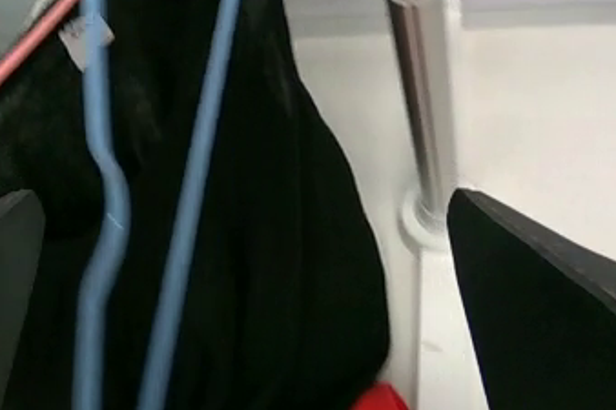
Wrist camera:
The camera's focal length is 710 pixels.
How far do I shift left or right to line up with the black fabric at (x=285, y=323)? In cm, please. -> right 2.2
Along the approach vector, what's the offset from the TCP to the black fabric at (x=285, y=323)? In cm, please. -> 8.6
